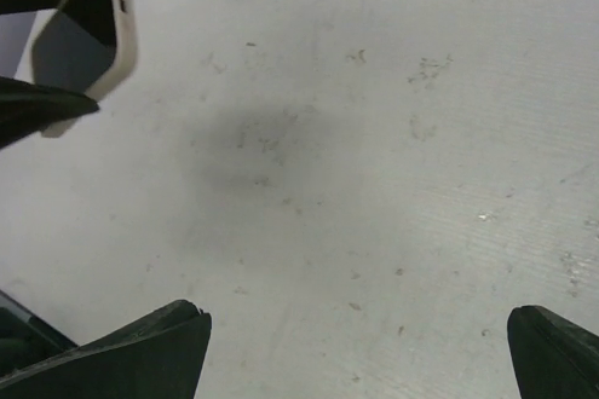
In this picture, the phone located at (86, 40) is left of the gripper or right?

Left.

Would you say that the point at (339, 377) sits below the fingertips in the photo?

Yes.

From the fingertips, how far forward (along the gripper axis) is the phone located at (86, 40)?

8.6 in.

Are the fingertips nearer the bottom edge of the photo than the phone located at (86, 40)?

Yes.

